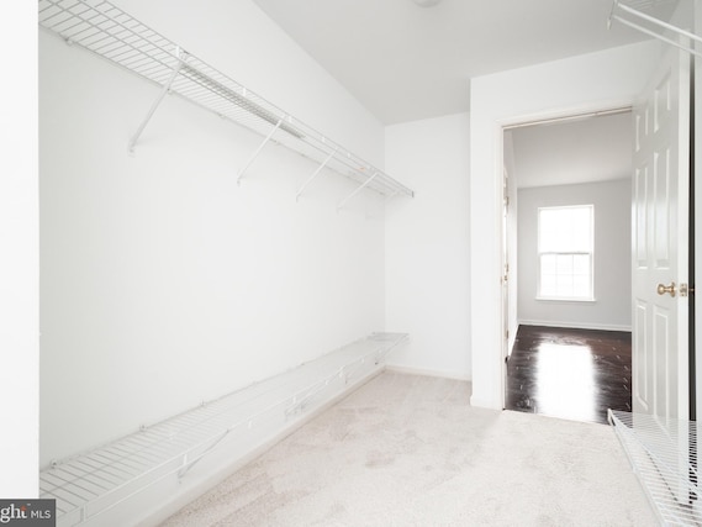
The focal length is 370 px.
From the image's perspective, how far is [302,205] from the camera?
98.7 inches

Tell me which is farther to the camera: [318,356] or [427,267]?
[427,267]

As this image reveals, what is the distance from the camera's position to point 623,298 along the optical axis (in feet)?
20.1

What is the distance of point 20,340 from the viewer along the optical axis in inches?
30.0

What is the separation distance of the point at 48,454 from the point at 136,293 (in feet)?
1.89

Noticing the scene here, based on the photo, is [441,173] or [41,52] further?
[441,173]

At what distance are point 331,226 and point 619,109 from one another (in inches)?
86.2

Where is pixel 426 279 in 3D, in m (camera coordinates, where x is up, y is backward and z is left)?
(-0.16, -3.66, -0.76)

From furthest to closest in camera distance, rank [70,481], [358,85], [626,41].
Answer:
[358,85] → [626,41] → [70,481]

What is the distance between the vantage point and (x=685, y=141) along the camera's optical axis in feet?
4.91

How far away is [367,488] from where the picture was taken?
1778 millimetres

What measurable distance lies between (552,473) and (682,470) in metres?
0.98

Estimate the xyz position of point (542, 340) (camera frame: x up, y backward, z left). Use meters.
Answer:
(-1.16, -5.50, -2.91)

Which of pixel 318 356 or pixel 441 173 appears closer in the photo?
pixel 318 356

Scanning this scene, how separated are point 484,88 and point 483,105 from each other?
5.3 inches

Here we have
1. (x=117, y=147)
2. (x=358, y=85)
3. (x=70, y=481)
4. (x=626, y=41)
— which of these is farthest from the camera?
(x=358, y=85)

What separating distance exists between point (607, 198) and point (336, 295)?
5809 millimetres

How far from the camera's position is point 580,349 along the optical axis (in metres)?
4.84

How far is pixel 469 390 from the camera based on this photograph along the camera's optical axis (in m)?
3.17

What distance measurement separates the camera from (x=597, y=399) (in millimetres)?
3019

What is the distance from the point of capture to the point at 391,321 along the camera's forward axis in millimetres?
3796

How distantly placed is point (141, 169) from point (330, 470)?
5.52 feet

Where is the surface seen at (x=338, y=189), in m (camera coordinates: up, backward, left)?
(0.59, -2.96, 0.09)
